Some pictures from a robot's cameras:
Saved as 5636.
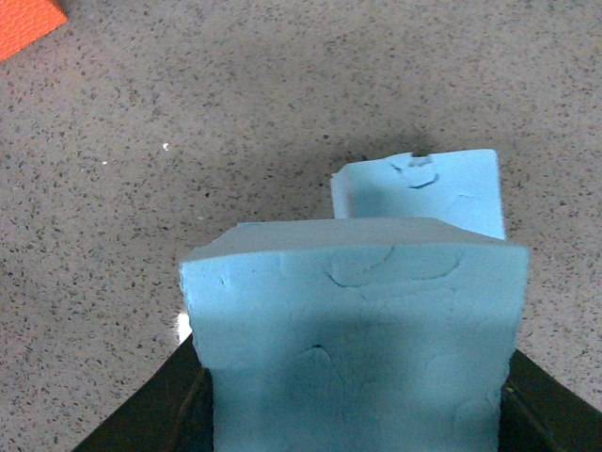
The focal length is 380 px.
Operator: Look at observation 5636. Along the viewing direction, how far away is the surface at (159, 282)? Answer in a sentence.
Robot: It's 202 mm away.
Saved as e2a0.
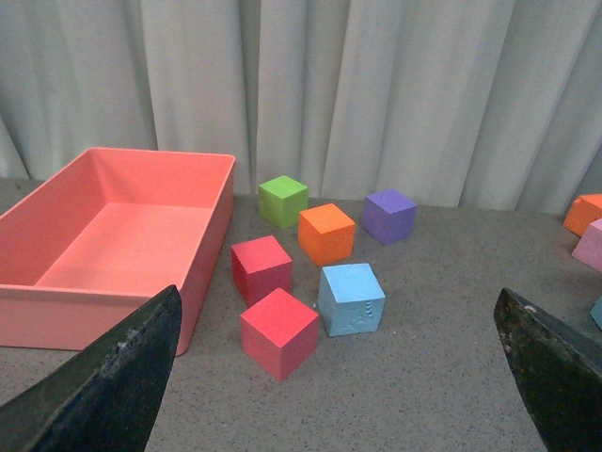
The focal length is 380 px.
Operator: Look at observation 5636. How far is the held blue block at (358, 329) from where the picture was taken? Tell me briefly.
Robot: Estimated at 66 mm.
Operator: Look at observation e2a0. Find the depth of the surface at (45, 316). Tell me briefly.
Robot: Roughly 368 mm.
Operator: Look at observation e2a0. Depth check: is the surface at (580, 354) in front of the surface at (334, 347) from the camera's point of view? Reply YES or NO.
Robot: YES
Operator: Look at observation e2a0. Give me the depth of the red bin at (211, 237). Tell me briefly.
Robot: Somewhere near 484 mm.
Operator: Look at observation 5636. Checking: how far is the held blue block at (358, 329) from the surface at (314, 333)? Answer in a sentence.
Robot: The distance is about 8 mm.
